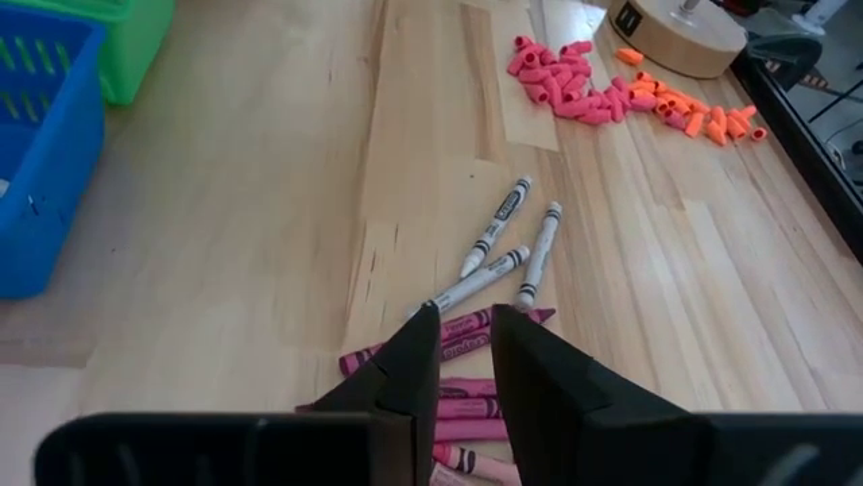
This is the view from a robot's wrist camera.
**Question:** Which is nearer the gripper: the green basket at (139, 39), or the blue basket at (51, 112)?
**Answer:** the blue basket

